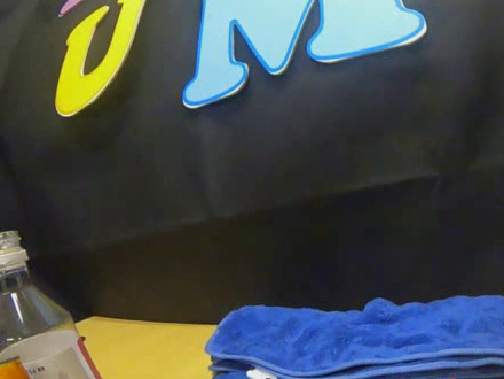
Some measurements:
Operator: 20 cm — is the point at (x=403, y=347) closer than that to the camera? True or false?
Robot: False
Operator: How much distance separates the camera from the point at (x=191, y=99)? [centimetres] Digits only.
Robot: 51.8
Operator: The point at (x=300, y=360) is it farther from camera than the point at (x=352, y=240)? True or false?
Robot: False
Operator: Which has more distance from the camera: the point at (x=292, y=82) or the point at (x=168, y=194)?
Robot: point at (x=168, y=194)
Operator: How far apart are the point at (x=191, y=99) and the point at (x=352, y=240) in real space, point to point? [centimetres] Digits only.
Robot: 31.8
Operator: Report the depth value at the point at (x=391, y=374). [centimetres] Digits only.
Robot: 23.6
